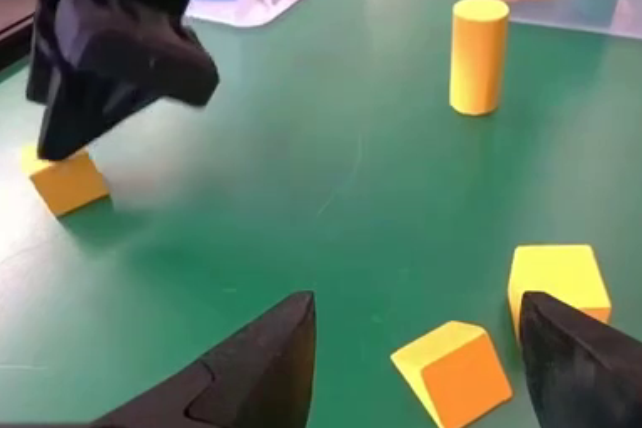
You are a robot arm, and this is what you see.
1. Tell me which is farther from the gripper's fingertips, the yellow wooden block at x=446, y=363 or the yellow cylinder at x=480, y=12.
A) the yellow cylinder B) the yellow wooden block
A)
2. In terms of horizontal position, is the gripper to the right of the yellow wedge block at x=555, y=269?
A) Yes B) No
B)
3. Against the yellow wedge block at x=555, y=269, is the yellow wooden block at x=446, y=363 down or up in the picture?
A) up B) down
B)
